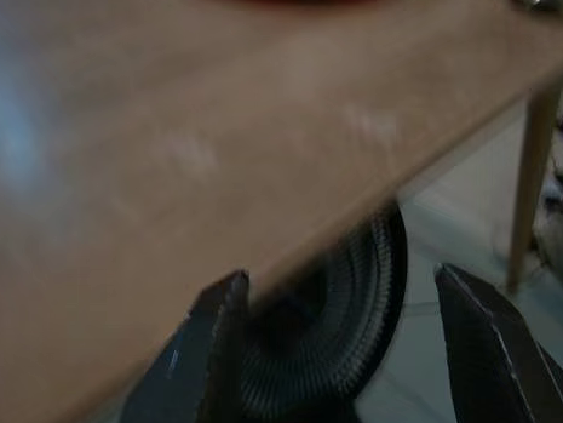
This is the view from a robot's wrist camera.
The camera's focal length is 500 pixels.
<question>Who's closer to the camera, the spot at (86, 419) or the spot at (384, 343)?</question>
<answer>The spot at (86, 419).</answer>
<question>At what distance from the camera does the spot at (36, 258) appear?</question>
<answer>18.5 centimetres.</answer>
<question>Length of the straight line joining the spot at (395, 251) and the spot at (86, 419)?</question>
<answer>43.3 centimetres.</answer>
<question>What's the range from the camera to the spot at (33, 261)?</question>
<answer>18.4 centimetres.</answer>
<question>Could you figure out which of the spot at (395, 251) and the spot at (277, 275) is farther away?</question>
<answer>The spot at (395, 251).</answer>
